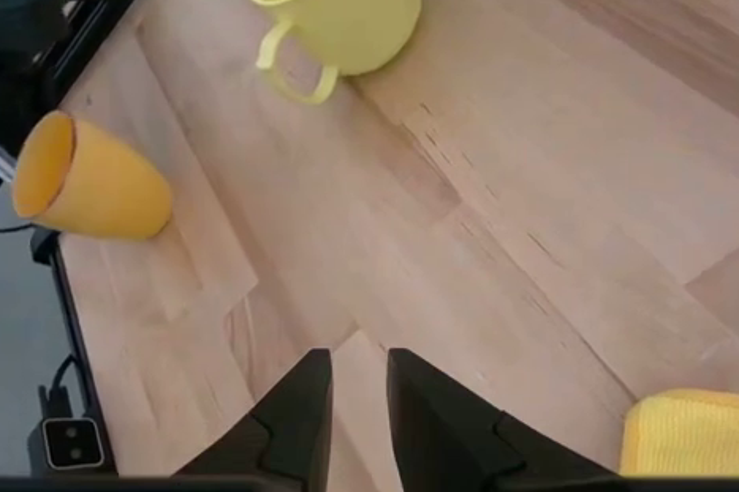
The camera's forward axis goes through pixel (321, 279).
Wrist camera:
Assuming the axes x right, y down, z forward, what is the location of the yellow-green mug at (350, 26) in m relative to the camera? (0.020, -0.151, 0.304)
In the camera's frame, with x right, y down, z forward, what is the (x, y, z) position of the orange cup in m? (-0.169, -0.067, 0.384)
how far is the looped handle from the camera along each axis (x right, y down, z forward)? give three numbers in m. (-0.024, -0.141, 0.299)
